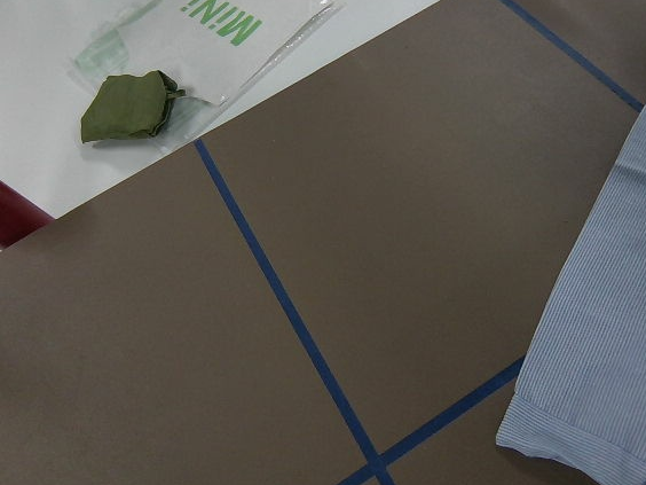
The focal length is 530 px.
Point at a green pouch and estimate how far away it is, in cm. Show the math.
Position in the image: (131, 107)
Edges: (89, 108), (172, 103)
Size in pixels = sqrt((172 - 89)**2 + (108 - 103)**2) = 83 px
Real size ~ 12.5 cm
Depth = focal length * real size / size in pixels = 530 * 12.5 / 83 = 79.8 cm
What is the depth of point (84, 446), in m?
0.468
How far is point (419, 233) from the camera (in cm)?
51.4
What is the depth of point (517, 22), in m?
0.623
